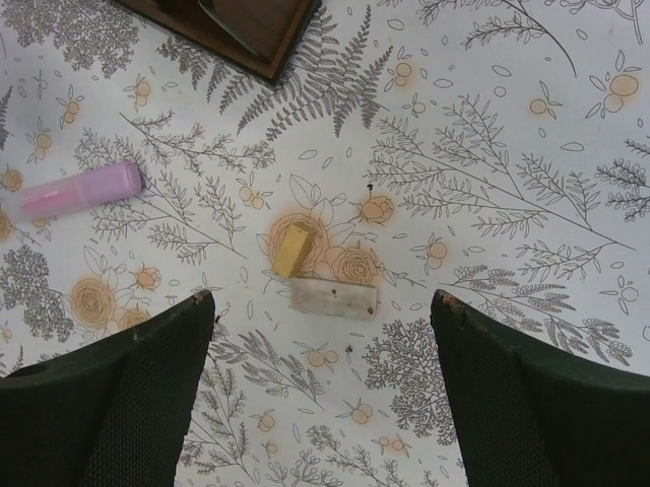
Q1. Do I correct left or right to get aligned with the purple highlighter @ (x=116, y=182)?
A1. Left.

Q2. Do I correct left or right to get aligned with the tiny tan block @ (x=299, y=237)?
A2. Left.

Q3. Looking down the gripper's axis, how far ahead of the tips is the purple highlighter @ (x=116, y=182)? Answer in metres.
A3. 0.124 m.

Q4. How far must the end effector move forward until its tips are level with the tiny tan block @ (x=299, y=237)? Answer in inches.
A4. 3.0 in.

